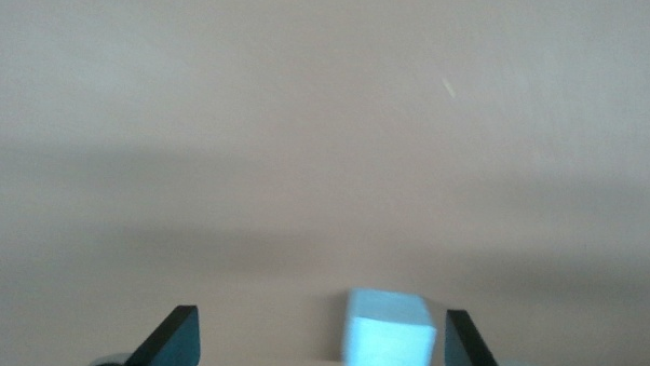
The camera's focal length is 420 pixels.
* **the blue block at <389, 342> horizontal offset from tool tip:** Right 4.1cm.
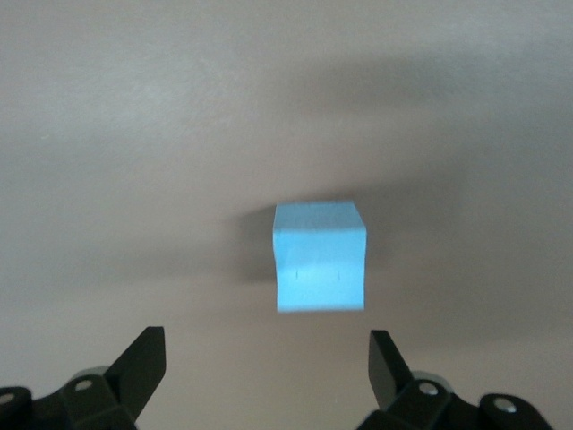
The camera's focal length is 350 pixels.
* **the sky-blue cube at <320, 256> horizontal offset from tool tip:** Right 3.0cm.
